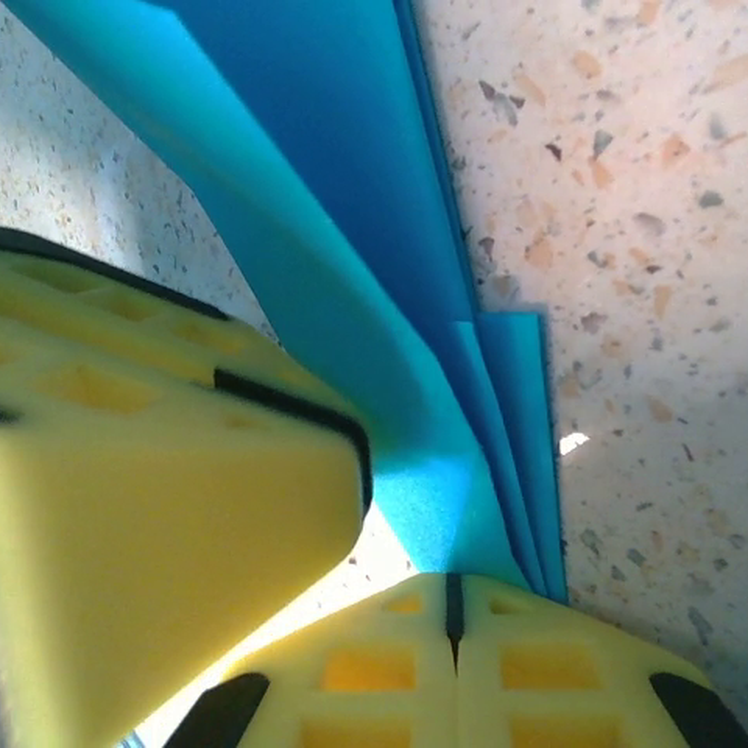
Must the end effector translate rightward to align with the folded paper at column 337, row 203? no
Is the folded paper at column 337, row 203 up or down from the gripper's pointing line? It's up in the gripper's frame.
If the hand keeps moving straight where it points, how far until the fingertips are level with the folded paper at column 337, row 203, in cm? Close to 1.4 cm.
